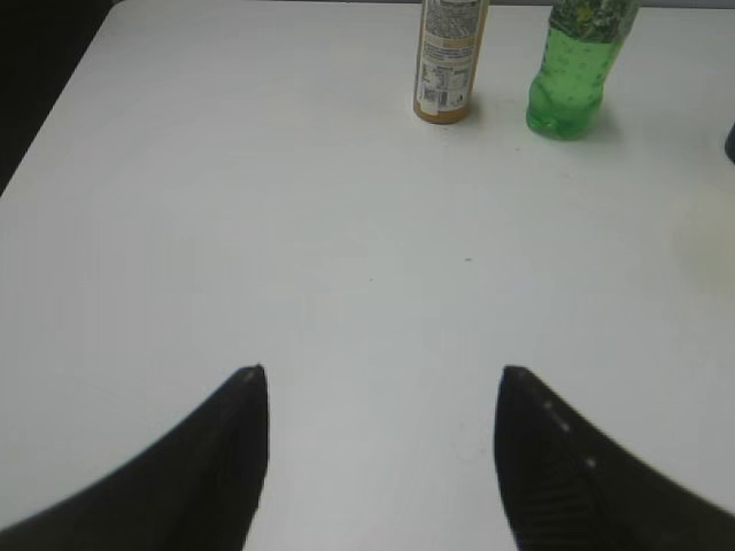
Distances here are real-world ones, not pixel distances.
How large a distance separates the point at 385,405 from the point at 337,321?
69 mm

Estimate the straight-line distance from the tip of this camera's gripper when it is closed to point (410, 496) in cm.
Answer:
22.4

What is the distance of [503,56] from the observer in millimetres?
584

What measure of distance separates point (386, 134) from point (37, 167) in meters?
0.30

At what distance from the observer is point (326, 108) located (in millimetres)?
532

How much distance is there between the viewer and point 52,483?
12.72 inches

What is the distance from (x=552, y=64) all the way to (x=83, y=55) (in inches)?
18.32

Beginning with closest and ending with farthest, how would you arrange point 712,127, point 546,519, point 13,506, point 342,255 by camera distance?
point 546,519 < point 13,506 < point 342,255 < point 712,127

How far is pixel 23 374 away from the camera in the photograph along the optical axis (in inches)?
14.36

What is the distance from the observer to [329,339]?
0.38m

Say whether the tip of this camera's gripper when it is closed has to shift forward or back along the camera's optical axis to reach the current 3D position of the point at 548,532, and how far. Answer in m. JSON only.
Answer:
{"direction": "back", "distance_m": 0.030}

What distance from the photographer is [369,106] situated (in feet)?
1.75

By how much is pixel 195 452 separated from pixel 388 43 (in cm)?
57.9

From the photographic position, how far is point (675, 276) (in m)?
0.41

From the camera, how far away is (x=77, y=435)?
341 millimetres

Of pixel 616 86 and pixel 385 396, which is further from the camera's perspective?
pixel 616 86

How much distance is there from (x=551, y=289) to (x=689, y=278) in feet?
0.33

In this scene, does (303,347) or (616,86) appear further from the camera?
(616,86)

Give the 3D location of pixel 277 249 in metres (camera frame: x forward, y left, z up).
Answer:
(0.429, 0.071, 0.007)

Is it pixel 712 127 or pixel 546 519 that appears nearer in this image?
pixel 546 519

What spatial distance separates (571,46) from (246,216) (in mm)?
284

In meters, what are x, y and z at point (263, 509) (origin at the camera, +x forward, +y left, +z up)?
(0.315, 0.060, -0.139)

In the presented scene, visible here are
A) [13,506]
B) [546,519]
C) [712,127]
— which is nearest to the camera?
[546,519]

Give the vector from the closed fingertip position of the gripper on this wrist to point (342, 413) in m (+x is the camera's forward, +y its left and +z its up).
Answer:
(0.229, 0.020, -0.063)

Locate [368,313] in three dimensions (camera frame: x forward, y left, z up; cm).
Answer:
(39.4, 0.2, -3.8)

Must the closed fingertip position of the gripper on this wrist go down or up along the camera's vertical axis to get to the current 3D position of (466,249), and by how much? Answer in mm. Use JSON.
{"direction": "up", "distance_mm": 40}

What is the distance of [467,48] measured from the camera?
0.46 metres
